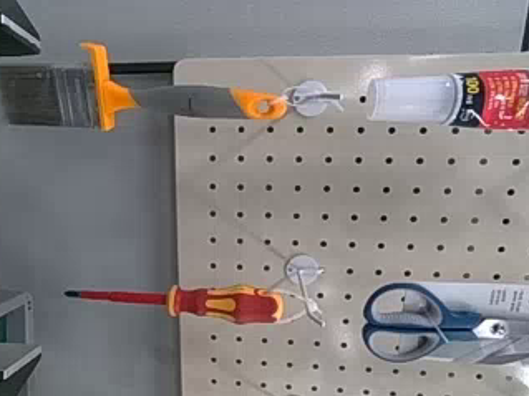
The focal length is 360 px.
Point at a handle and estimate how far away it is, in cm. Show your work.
Location: (241, 304)
Endpoints: (168, 304), (282, 304)
Size in pixels = 282 − 168 = 114 px
Physical size ≈ 9.9 cm
Depth = focal length × physical size ÷ size in pixels = 360 × 9.9 ÷ 114 = 31.3 cm
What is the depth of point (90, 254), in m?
0.441
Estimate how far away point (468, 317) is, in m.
0.279
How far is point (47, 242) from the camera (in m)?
0.445
